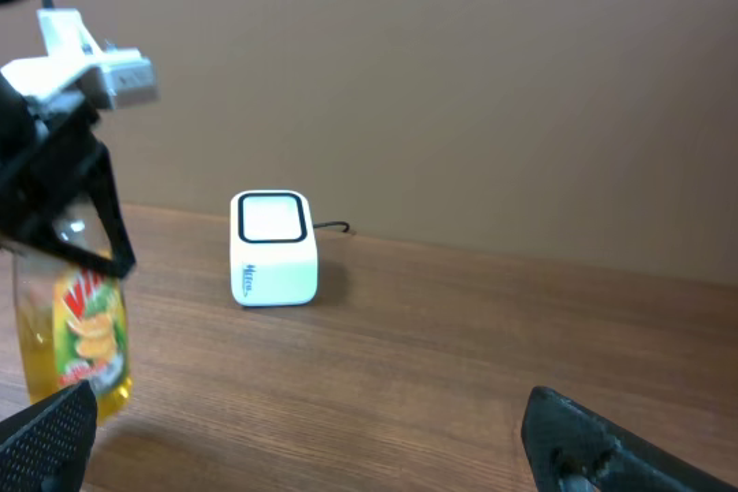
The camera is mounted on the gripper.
Measured against the claw, the bottle lies left.
The approach-axis offset between the TCP and the bottle is 13 centimetres.
